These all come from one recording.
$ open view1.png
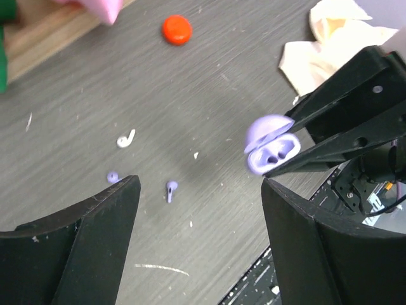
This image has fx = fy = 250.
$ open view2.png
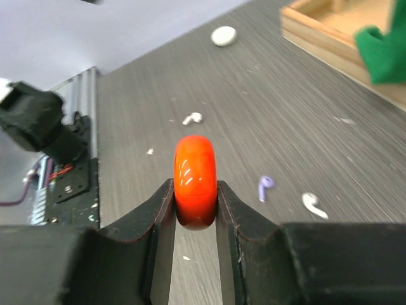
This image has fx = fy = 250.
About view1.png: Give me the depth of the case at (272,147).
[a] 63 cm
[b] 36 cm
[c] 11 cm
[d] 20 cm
d

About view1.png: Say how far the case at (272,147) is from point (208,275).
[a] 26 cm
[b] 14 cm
a

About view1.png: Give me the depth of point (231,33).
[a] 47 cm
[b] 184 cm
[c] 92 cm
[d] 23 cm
a

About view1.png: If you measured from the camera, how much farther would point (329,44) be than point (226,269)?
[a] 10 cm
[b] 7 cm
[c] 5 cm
a

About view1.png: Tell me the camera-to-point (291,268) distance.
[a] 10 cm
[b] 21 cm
a

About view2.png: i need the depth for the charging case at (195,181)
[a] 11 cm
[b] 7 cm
a

